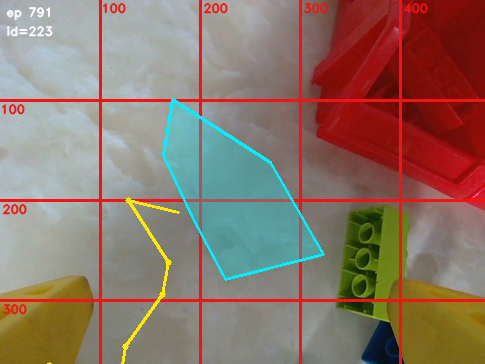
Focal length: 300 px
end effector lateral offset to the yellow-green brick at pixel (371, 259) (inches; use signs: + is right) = 3.0
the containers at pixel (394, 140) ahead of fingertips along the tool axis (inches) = 3.9
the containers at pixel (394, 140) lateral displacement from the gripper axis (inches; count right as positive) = 3.6
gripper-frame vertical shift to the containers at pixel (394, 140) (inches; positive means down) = -0.7
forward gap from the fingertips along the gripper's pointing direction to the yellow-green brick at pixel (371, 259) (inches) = 2.6
